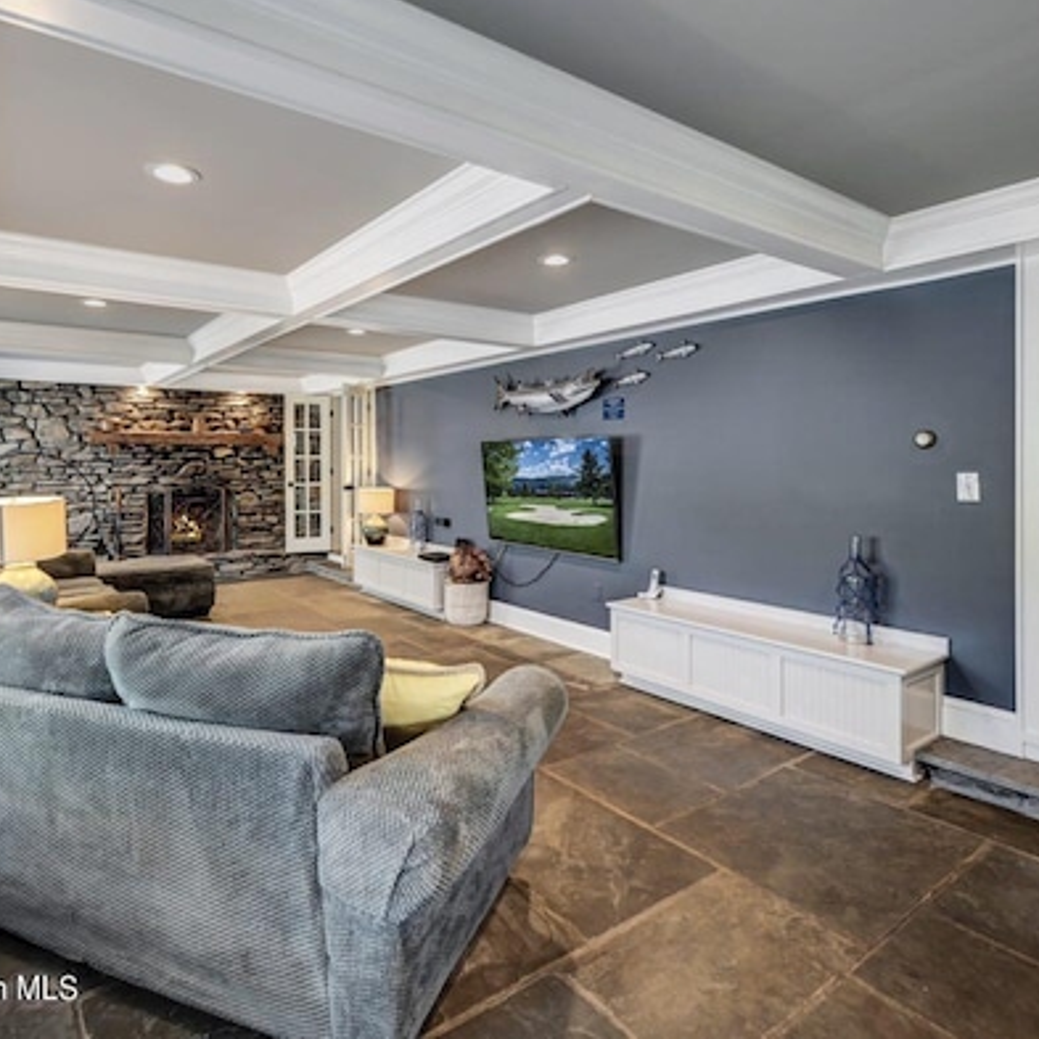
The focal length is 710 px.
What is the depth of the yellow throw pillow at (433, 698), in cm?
197.1
